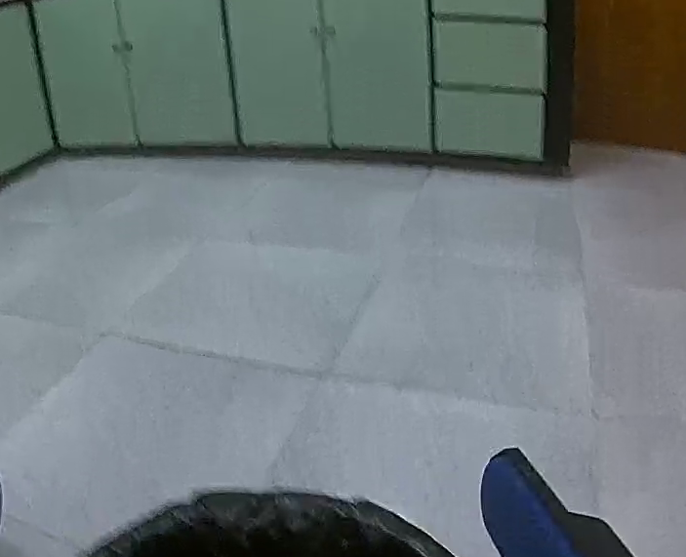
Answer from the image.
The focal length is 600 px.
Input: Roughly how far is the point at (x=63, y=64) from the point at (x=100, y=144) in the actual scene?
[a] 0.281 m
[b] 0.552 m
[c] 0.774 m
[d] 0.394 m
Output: d
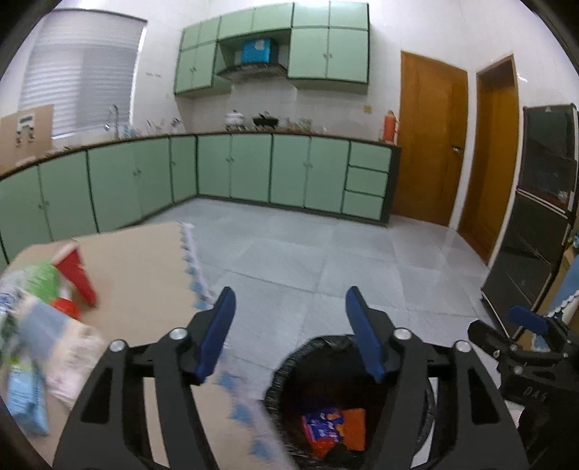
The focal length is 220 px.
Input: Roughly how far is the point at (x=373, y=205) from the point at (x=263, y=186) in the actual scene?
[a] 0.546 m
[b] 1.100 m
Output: b
